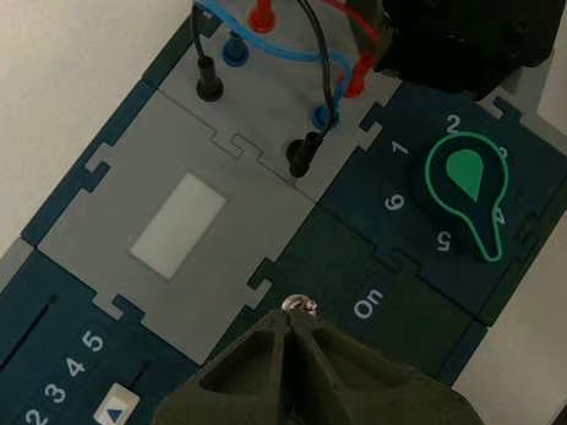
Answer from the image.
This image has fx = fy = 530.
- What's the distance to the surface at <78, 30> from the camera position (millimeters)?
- 336 mm
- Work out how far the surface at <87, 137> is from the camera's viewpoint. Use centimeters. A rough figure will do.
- 33 cm
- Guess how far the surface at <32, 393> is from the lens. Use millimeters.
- 227 mm
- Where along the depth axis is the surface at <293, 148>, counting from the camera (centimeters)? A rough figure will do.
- 26 cm
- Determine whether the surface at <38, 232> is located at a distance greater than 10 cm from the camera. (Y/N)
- Y
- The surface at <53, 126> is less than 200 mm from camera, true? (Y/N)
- N
